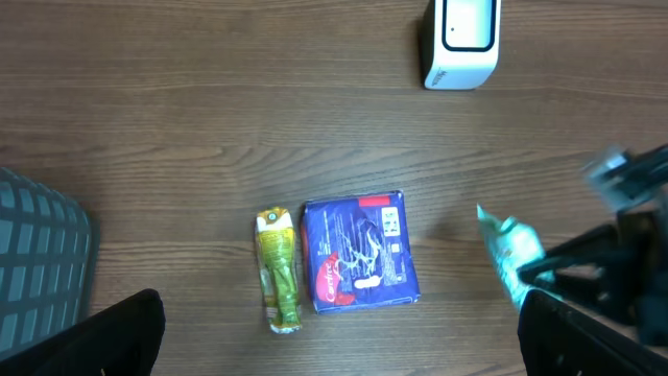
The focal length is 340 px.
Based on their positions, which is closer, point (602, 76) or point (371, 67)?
point (371, 67)

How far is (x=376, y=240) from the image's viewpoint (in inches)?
15.12

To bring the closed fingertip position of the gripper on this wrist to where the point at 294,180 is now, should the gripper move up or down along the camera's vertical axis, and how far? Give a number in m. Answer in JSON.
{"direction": "up", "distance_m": 0.045}

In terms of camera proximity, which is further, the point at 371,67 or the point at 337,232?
the point at 371,67

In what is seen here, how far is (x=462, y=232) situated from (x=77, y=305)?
472 millimetres

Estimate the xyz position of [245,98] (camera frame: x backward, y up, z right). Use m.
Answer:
(-0.464, 0.124, -0.124)

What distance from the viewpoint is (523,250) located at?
1.050 ft

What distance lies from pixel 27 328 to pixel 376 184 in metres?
0.383

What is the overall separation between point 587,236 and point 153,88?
1.701ft

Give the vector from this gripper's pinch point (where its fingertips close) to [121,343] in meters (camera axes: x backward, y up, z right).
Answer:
(0.016, -0.002, -0.049)

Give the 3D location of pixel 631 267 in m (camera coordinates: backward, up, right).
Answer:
(-0.242, -0.057, 0.213)

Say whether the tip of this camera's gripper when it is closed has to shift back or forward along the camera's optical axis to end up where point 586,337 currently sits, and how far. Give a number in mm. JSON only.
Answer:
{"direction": "back", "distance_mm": 27}

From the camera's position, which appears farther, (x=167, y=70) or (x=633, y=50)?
(x=633, y=50)

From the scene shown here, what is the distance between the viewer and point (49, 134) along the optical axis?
42.9 centimetres

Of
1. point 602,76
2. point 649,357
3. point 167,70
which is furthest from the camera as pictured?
point 602,76

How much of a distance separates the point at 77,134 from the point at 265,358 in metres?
0.371

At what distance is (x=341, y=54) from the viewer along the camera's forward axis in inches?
19.32

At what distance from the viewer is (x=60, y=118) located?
1.423 feet

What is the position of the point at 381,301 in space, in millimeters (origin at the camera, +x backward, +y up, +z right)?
(-373, -124, 50)

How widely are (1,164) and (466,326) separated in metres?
0.618

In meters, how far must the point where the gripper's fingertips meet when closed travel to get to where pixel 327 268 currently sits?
0.283

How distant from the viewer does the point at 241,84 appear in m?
0.467

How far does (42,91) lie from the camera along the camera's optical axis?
17.26 inches

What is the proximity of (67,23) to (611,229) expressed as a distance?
672 mm

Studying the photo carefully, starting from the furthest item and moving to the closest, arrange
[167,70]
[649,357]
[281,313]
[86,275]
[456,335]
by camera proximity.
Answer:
[167,70] > [456,335] > [86,275] > [281,313] > [649,357]

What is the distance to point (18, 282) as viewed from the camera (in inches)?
10.75

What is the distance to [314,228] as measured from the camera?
383mm
